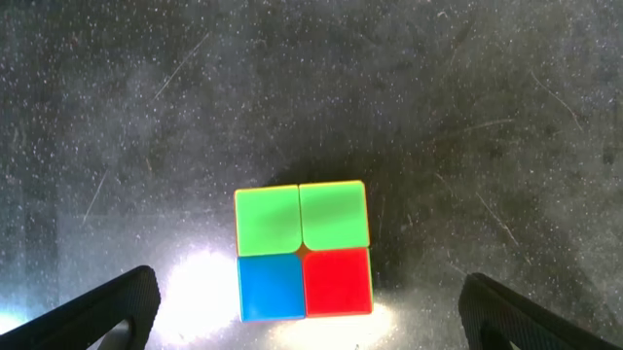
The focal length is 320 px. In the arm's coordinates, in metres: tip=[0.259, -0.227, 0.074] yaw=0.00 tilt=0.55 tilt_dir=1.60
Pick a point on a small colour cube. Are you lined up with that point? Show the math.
Small colour cube: pixel (336, 268)
Where the gripper would land: (311, 262)
Offset right in the image ≈ 0.010 m
Offset up in the image ≈ -0.003 m
Image right, in the arm's axes = (cos(yaw), sin(yaw)) = (cos(0.00), sin(0.00)) = (1.000, 0.000)
Image up, in the arm's axes = (-sin(yaw), cos(yaw)) = (0.000, 1.000)
Move = offset right × image right + offset up × image up = 0.010 × (1.000, 0.000) + (-0.003) × (0.000, 1.000) = (0.010, -0.003) m
New position = tip + move = (0.259, -0.227) + (0.010, -0.003) = (0.269, -0.230) m
Distance to move = √(0.010² + (-0.003)²) = 0.010 m
Lined up (within 0.02 m)? 0.010 < 0.02, so yes
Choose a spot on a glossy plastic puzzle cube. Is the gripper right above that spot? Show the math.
Glossy plastic puzzle cube: pixel (302, 223)
Where the gripper would land: (311, 262)
Offset right in the image ≈ -0.004 m
Offset up in the image ≈ 0.014 m
Image right, in the arm's axes = (cos(yaw), sin(yaw)) = (cos(0.00), sin(0.00)) = (1.000, 0.000)
Image up, in the arm's axes = (-sin(yaw), cos(yaw)) = (0.000, 1.000)
Move = offset right × image right + offset up × image up = -0.004 × (1.000, 0.000) + 0.014 × (0.000, 1.000) = (-0.004, 0.014) m
New position = tip + move = (0.259, -0.227) + (-0.004, 0.014) = (0.255, -0.213) m
Distance to move = √((-0.004)² + 0.014²) = 0.015 m
Lined up (within 0.02 m)? 0.015 < 0.02, so yes
